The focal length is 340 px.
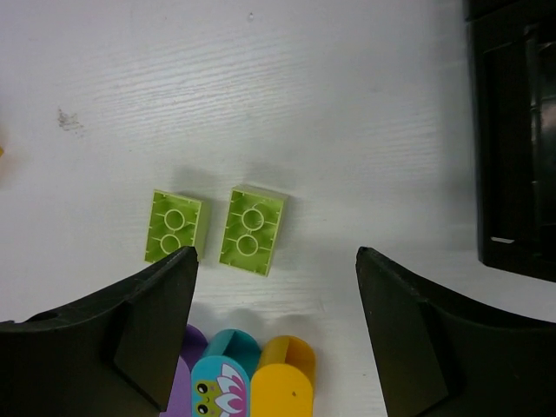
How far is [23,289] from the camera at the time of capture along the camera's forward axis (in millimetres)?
258

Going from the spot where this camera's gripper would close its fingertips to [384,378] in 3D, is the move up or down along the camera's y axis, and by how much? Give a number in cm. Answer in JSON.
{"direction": "down", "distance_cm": 3.6}

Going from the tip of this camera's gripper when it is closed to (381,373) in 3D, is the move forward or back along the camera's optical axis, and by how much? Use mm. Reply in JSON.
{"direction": "back", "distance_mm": 34}

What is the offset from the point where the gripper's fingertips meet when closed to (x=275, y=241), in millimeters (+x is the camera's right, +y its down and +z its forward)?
(0, -1, 51)

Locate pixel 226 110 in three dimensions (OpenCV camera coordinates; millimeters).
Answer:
(-30, -59, 210)

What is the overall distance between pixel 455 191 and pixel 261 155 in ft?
0.380

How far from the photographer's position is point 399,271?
11.0cm

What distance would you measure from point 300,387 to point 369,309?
0.099 meters

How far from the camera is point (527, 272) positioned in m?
0.154

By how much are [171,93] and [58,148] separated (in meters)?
0.091

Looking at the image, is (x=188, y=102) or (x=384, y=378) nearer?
(x=384, y=378)

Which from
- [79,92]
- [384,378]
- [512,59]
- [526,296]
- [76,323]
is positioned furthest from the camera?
[79,92]

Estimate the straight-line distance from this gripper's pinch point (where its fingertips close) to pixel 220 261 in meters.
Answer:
0.066

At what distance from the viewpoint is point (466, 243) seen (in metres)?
0.201

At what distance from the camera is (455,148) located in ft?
0.633

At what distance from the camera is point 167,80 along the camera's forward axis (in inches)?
8.38

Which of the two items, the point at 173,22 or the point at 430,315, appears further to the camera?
the point at 173,22

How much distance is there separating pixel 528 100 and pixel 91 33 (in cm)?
24.4

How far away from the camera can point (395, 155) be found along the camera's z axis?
19.9 cm

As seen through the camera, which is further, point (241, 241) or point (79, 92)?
point (79, 92)

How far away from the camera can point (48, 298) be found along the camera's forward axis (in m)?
0.256

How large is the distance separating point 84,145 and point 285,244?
5.93 inches

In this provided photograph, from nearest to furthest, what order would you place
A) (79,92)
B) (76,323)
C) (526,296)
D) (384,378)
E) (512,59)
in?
(76,323) → (384,378) → (512,59) → (526,296) → (79,92)

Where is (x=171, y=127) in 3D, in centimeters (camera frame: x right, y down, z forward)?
(-6.6, -5.1, 21.8)

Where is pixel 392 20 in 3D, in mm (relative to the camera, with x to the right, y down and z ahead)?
(65, -103, 187)

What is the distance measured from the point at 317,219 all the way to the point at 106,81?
16.2 cm

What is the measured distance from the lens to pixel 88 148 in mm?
229
